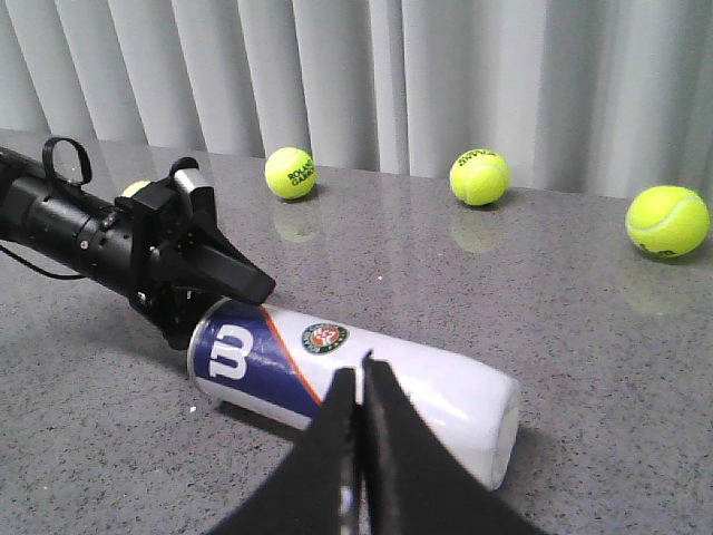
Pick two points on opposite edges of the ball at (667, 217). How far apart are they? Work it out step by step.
True size ≈ 6.6 cm
Endpoints: (667, 185), (667, 256)
Apparent size = 256 - 185 = 71 px
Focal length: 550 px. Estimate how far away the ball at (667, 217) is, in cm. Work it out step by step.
Distance = focal length · true size / apparent size = 550 · 6.6 / 71 = 51.1 cm
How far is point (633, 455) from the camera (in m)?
0.338
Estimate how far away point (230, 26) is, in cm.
84.1
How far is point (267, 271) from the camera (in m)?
0.580
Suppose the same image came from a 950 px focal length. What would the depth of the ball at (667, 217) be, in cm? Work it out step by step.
Distance = focal length · true size / apparent size = 950 · 6.6 / 71 = 88.3 cm
